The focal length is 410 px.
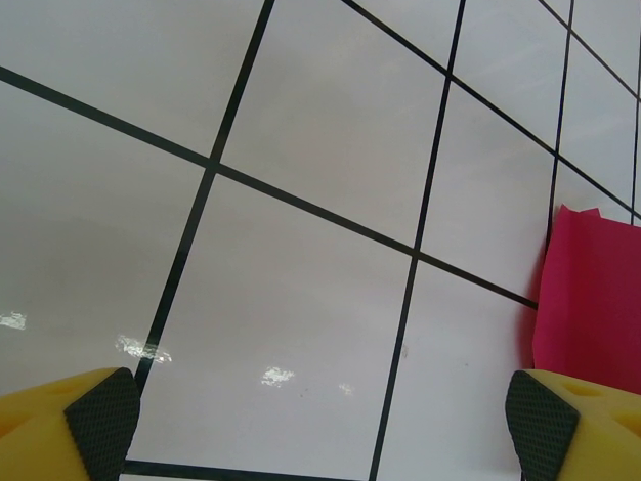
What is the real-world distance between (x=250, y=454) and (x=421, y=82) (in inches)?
7.17

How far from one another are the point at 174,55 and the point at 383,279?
120 mm

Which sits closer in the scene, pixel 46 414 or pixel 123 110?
pixel 46 414

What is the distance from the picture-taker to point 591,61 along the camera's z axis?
29.4 cm

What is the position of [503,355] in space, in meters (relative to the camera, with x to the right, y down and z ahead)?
(0.096, 0.060, 0.212)

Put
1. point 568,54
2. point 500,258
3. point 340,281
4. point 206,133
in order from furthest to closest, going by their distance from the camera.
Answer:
1. point 568,54
2. point 500,258
3. point 340,281
4. point 206,133

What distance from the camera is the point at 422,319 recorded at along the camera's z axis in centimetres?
18.6

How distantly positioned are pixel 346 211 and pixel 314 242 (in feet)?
0.068

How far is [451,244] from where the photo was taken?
201 millimetres

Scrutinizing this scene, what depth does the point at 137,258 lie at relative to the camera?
0.128 metres

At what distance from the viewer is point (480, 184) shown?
8.54 inches

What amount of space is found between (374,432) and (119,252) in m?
0.121

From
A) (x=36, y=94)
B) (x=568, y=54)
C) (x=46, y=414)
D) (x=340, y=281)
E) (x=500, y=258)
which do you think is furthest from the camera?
(x=568, y=54)

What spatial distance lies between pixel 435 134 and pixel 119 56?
5.66 inches

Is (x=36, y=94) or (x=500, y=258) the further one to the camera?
(x=500, y=258)

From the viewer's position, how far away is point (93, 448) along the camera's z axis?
0.078m

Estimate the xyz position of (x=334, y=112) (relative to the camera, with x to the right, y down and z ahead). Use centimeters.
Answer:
(0.6, -5.5, 17.3)

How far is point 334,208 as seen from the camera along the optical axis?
16.8cm

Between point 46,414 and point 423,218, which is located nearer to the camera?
point 46,414

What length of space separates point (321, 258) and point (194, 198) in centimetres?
5.4

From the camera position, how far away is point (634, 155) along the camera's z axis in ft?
1.030

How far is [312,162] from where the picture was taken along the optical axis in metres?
0.165

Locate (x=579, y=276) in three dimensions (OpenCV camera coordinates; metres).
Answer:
(0.155, 0.022, 0.242)
